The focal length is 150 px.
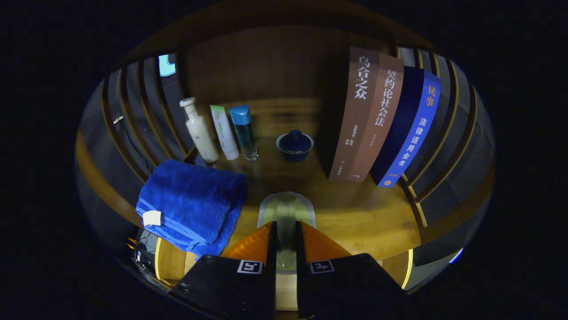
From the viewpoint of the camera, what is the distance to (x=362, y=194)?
0.241 m

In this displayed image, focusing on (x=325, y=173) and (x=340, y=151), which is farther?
(x=325, y=173)

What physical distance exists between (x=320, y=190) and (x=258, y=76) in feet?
1.000

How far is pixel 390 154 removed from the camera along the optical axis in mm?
205

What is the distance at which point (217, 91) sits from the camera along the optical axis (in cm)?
28.4

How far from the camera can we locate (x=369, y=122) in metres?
0.168

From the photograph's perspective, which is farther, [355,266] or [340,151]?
[340,151]

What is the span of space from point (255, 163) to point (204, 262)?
0.271m

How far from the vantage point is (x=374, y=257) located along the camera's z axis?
14.7cm

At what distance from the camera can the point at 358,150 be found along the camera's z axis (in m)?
0.207

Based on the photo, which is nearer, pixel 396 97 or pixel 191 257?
pixel 396 97

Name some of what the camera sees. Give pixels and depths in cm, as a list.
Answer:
- folded blue towel (191, 202): 17.2 cm
- wooden countertop (355, 222): 20.0 cm
- blue-capped bottle (244, 131): 25.6 cm
- white pump bottle (199, 131): 25.6 cm
- white-green tube (224, 132): 27.0 cm
- dark blue lidded cup (294, 145): 28.0 cm

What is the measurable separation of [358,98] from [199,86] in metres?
0.359

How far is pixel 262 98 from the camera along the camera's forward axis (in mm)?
304

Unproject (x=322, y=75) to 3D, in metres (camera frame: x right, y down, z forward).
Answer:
(0.076, -0.225, 0.252)

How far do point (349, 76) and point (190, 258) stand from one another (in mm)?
374

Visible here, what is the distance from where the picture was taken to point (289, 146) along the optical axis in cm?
28.1

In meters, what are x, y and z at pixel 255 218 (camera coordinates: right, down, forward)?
(-0.051, 0.097, 0.215)
